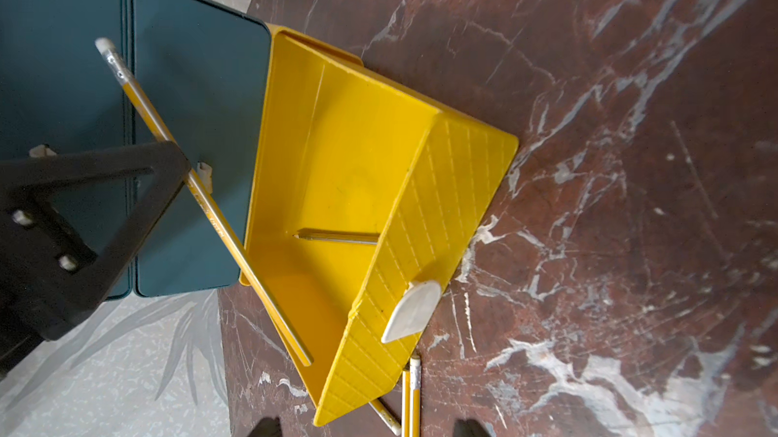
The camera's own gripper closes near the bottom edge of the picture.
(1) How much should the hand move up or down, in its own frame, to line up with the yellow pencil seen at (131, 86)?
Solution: up by 80 mm
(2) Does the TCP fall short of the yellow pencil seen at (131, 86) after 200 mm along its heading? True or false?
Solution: false
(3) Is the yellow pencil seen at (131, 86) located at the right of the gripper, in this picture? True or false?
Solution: false
